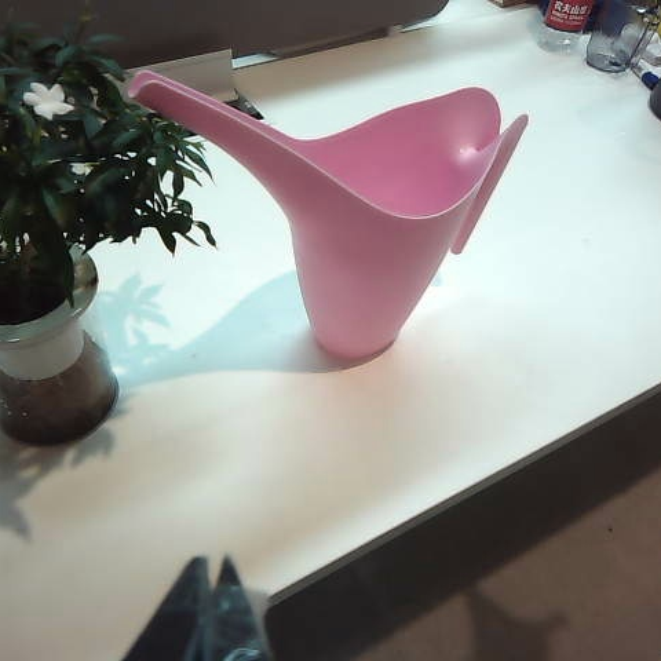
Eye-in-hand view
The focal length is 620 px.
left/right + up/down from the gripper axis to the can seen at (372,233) In the gripper frame, pointing the fingers straight at the can seen at (372,233) calls for a shift of 3.0 inches to the right and 2.8 inches down.
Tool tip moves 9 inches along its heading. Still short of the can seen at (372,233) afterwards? Yes
